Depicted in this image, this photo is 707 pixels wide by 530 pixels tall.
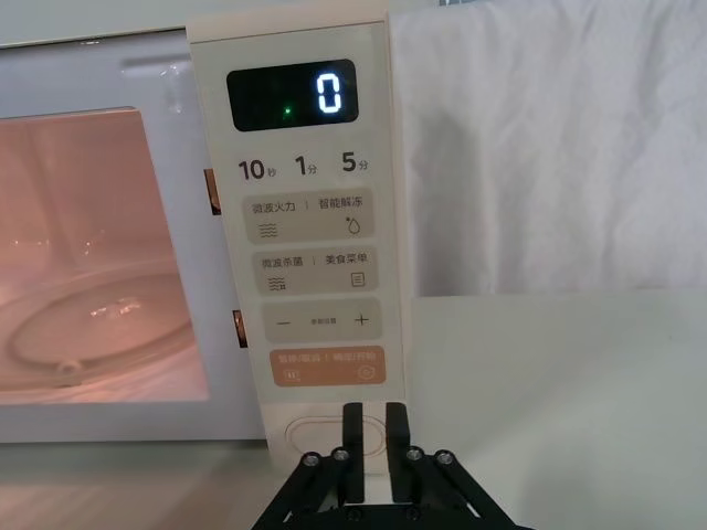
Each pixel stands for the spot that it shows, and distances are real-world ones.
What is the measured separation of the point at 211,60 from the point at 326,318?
123 mm

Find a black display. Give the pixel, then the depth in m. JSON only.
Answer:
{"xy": [293, 93], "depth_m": 0.176}

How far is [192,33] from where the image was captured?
17.1 cm

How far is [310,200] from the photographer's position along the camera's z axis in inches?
7.56

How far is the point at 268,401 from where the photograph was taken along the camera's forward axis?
0.234 metres

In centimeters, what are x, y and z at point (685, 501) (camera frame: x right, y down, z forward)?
(18.1, 12.8, 23.6)

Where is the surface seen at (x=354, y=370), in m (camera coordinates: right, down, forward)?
(0.001, 0.053, 0.223)

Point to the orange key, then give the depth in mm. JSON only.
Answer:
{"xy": [322, 368], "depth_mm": 224}

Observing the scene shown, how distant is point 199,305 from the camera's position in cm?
21.7

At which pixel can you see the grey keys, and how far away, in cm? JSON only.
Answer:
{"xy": [312, 216], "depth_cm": 19.5}

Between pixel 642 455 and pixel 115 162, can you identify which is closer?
pixel 642 455

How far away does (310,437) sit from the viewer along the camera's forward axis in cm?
24.1

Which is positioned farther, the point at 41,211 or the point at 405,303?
the point at 41,211

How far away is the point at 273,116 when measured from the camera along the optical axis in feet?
0.591

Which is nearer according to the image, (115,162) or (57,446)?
(57,446)

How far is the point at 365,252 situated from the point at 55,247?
474mm

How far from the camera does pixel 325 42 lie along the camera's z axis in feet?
0.552

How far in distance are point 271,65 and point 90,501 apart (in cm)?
27.2

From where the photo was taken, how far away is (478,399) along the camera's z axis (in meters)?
0.324

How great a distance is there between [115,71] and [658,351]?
0.425 meters
